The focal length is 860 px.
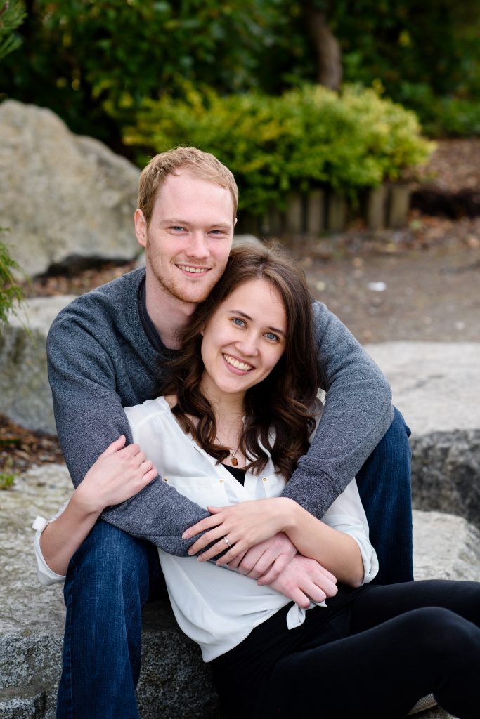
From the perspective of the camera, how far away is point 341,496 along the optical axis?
2.37 meters

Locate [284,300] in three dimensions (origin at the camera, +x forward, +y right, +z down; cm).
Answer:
(232, 12, -16)

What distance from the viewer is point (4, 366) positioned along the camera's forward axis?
13.0 feet

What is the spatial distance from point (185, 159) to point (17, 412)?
6.24 feet

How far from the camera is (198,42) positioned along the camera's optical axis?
6.79 meters

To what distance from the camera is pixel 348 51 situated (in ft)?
34.7

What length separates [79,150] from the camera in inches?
236

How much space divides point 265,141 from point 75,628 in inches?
232

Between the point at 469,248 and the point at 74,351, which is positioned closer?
the point at 74,351

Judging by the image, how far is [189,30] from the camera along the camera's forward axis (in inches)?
265

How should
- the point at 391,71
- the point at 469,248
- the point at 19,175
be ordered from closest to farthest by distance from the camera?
the point at 19,175 → the point at 469,248 → the point at 391,71

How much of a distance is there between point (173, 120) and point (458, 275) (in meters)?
2.70

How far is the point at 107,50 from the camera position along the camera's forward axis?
6.64 metres

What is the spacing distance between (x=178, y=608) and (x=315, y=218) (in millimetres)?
5944

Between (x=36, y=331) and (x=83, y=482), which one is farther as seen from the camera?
(x=36, y=331)

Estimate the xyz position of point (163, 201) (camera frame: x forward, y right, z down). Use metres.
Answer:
(2.45, -0.22, -0.45)

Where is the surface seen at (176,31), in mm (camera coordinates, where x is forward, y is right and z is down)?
(6629, -488, -2535)

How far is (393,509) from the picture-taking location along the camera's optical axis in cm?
246

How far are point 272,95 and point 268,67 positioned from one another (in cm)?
31

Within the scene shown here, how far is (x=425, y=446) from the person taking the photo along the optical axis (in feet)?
11.0

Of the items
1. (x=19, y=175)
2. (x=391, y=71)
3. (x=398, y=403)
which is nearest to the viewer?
(x=398, y=403)

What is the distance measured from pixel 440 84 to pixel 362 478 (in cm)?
981
